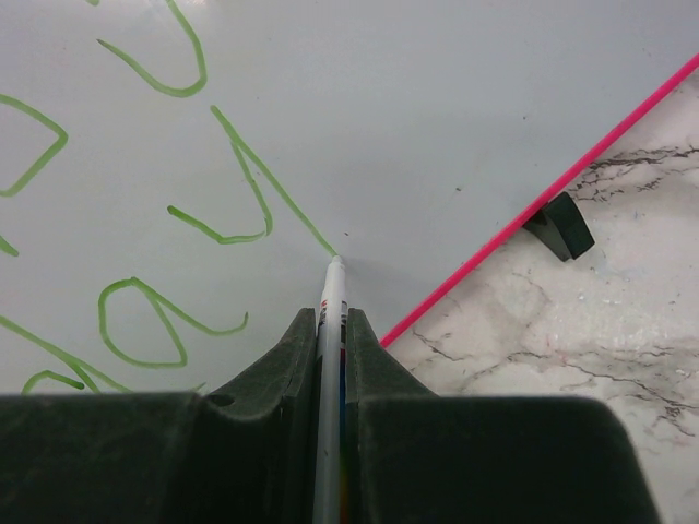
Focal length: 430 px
[request] Are you pointing at the whiteboard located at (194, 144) closely enough that the miss is under 28 millimetres? Answer yes or no.
[reply] No
[request] After going 46 millimetres forward, am I still short of the whiteboard? Answer yes or no.
[reply] Yes
[request] whats the distance to the white marker from the gripper fingers
Use mm.
[reply] 6 millimetres
